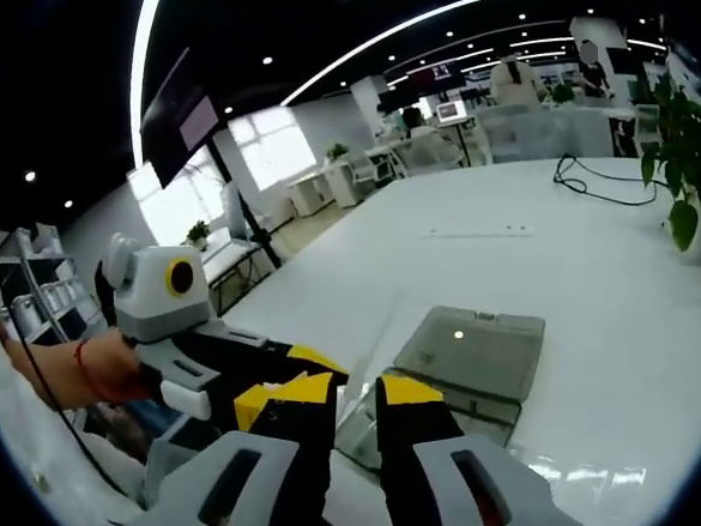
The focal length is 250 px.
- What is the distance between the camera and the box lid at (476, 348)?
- Its depth is about 10.4 inches.
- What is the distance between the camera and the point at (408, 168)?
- Its depth is about 86.4 inches.
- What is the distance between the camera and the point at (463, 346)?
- Its depth is about 10.8 inches.
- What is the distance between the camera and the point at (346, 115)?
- Its depth is about 231.8 inches.
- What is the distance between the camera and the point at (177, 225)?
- Its depth is about 153.1 inches.
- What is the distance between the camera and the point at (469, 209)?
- Its depth is about 25.1 inches.
